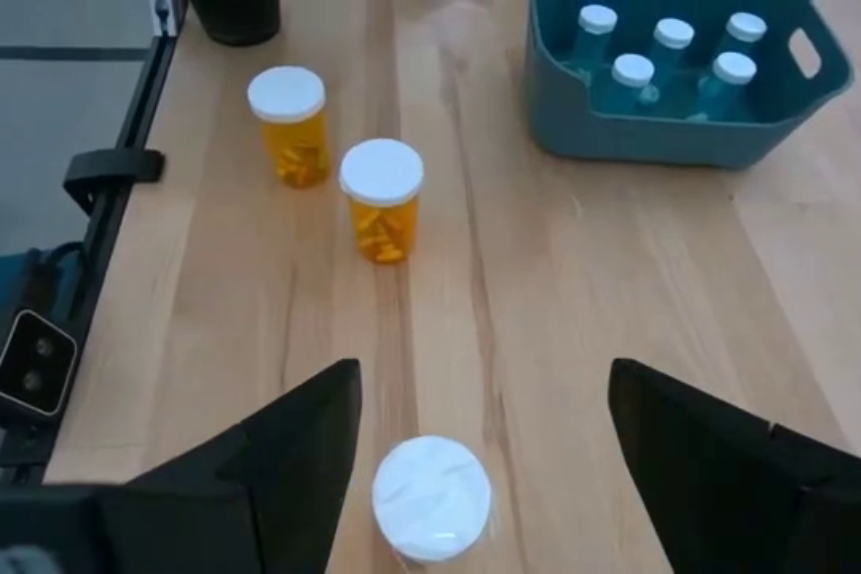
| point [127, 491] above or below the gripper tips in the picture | Below. |
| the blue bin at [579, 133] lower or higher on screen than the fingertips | Higher. |
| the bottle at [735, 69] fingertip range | 348 millimeters. |
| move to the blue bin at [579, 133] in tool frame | Right by 88 millimeters / up by 32 millimeters / forward by 269 millimeters. |
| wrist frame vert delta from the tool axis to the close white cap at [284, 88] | Up by 60 millimeters. |
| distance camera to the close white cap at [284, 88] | 307 millimeters. |
